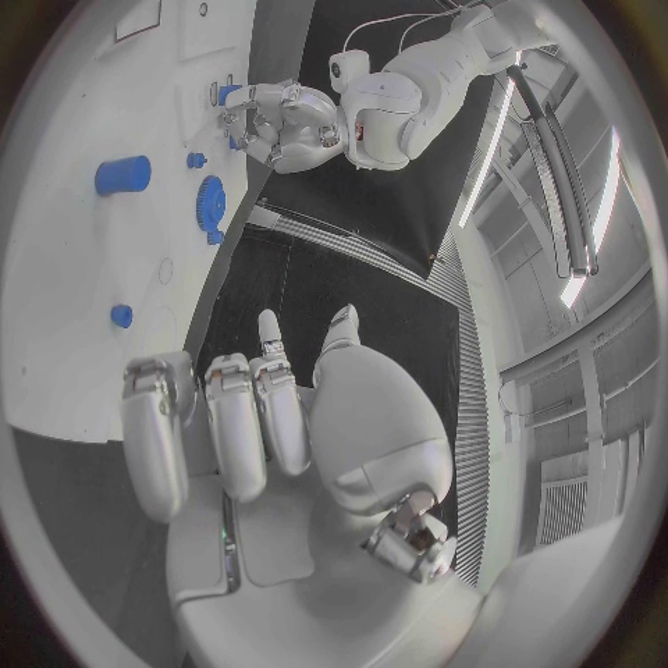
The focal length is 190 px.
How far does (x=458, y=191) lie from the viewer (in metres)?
0.910

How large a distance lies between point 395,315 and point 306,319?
19.28 inches

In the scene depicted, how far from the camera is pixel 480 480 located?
3.130 feet

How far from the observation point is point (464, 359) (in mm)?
1204

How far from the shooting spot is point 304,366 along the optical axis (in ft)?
2.598

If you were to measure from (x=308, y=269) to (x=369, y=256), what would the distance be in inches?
18.09

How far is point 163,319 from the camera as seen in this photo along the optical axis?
164 millimetres

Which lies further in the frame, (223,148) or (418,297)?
(418,297)

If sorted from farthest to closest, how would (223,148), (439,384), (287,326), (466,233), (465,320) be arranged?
(466,233)
(465,320)
(439,384)
(287,326)
(223,148)

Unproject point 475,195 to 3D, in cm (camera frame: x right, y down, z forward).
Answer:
(175.2, -131.8, 159.2)

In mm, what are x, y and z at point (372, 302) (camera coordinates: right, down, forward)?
(229, -129, 951)

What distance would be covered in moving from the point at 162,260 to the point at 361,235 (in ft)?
3.626

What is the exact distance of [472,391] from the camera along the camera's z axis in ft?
3.764

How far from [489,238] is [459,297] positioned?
1895 millimetres

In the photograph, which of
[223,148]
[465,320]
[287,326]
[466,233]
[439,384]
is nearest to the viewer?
[223,148]

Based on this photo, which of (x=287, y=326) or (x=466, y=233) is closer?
(x=287, y=326)

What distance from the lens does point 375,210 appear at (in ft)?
3.316

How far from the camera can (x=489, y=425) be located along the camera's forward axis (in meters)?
1.116

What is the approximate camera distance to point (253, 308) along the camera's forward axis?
764 mm

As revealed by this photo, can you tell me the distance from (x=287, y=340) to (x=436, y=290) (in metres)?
1.204

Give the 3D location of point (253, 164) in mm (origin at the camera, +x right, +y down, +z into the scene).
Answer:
(-163, -299, 333)

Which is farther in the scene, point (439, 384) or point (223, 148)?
point (439, 384)

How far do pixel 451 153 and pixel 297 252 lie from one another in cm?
104.7
